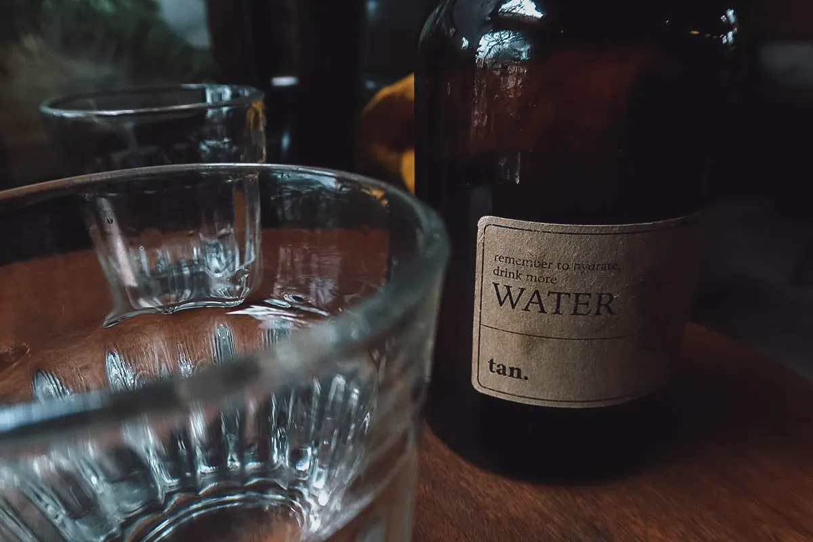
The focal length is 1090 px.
Q1. camera to the glass rim located at <73, 112> distance pls
Use a full sentence.
A1. In this image, the depth of the glass rim located at <73, 112> is roughly 38.0 cm.

Q2. Estimate the true distance between the kraft paper label located at <578, 309> and the glass rim located at <73, 112>. Use a full sentence.
A2. Measured in 3D, the distance from the kraft paper label located at <578, 309> to the glass rim located at <73, 112> is 19.3 cm.

Q3. Report the depth value at the kraft paper label located at <578, 309>. Use a full sentence.
A3. The camera sees the kraft paper label located at <578, 309> at a depth of 30.3 cm.

